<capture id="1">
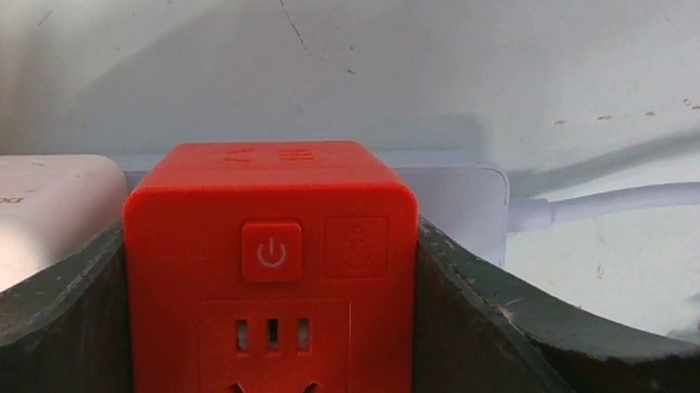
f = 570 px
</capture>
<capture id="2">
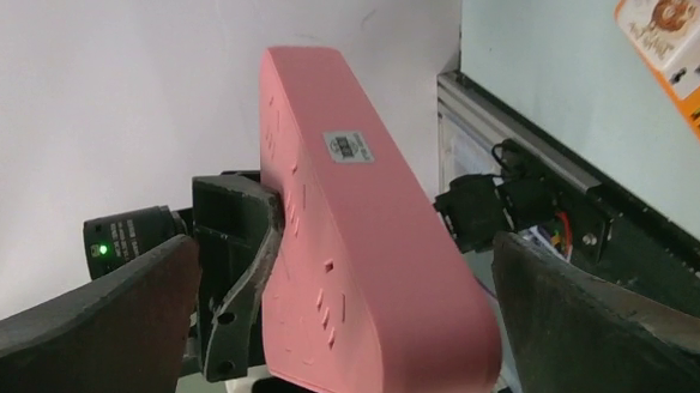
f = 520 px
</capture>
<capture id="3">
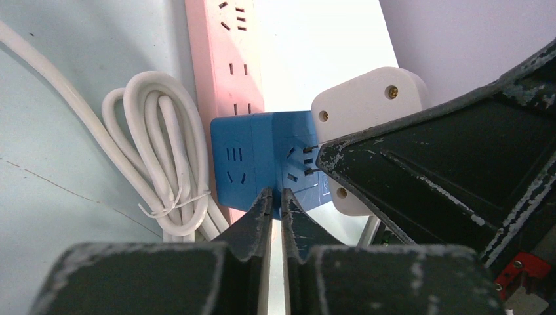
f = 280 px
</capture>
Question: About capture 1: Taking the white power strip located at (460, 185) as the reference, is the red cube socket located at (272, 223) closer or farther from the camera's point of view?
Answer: Closer.

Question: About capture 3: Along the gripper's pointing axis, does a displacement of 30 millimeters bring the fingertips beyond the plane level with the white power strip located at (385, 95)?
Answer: Yes.

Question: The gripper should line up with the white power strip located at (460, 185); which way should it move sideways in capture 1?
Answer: Right.

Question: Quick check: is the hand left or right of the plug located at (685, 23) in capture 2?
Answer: Left.

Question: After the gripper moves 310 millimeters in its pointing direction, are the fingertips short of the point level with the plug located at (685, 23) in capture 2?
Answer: No.

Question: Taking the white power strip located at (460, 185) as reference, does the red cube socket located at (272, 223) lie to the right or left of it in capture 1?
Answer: Left.

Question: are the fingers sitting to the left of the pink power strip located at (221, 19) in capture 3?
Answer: No.

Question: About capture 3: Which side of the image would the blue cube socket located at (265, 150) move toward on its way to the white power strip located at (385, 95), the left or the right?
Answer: Right.

